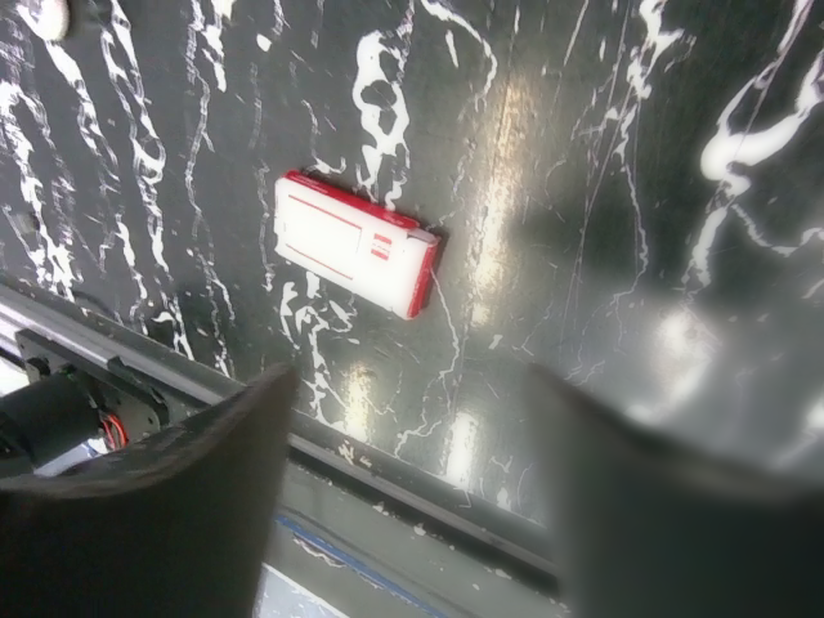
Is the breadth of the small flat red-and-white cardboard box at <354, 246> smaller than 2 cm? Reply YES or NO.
NO
